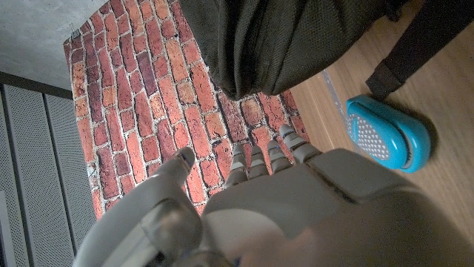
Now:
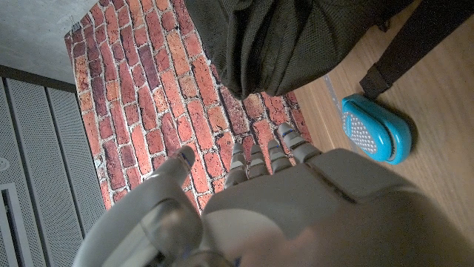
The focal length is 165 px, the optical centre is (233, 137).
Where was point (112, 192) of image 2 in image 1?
[104, 201]
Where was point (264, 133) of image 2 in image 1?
[263, 140]
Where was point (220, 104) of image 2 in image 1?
[218, 111]
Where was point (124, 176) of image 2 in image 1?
[117, 185]
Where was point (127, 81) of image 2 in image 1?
[124, 87]
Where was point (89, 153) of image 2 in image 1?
[85, 161]
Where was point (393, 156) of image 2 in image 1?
[409, 163]
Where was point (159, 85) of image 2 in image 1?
[156, 91]
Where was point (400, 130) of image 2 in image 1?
[416, 133]
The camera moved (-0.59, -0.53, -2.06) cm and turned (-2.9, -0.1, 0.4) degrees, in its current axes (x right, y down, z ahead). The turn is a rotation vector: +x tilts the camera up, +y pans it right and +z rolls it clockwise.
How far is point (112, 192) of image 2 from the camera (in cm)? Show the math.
In image 1: (104, 201)
Lens distortion: small, but non-square pixels can throw off triangulation
Estimated depth ≈ 66.5 cm
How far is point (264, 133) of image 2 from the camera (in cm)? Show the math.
In image 1: (263, 140)
Lens distortion: small
Without the rotation = (263, 140) rotated by (2.9, 0.1, -0.4) degrees = (263, 131)
Shift in y = 131 - 133 = -2 px, too small to triangulate
Estimated depth ≈ 57.4 cm
